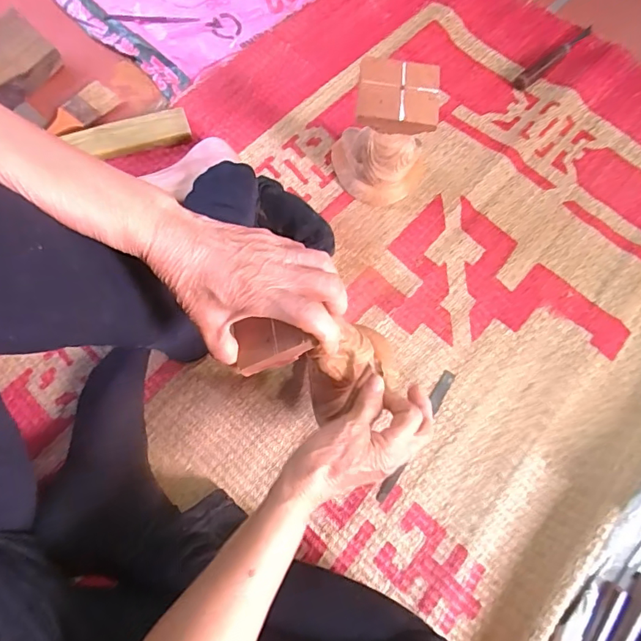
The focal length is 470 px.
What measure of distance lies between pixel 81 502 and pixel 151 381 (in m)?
0.146

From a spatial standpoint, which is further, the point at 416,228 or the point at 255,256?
the point at 416,228

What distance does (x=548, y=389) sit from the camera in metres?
0.536

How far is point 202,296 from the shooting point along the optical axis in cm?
33.3

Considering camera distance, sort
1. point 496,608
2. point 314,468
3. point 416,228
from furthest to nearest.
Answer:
point 416,228 → point 496,608 → point 314,468

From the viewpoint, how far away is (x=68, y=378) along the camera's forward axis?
518mm

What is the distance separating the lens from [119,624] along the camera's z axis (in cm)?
37.1

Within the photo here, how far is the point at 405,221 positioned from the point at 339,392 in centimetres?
26.0

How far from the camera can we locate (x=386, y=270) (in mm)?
576

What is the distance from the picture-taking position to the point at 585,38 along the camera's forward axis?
0.696m

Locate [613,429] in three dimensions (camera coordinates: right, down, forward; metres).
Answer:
(0.323, 0.120, 0.522)

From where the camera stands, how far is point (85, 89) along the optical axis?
629 millimetres

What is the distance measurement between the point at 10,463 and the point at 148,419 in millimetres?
173

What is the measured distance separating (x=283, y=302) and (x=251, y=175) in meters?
0.231

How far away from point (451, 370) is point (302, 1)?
22.50 inches

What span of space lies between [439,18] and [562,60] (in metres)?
0.187

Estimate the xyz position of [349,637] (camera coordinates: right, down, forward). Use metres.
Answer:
(0.022, 0.244, 0.366)

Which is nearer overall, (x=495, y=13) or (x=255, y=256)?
(x=255, y=256)

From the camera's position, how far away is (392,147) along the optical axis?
0.515 meters

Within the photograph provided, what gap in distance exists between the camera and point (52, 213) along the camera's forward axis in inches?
11.40

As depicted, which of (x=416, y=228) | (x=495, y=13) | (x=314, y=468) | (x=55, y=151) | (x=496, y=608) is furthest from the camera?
(x=495, y=13)

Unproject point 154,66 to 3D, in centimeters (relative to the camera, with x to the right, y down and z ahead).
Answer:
(-22.6, -34.6, 64.7)

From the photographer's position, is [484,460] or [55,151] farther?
[484,460]
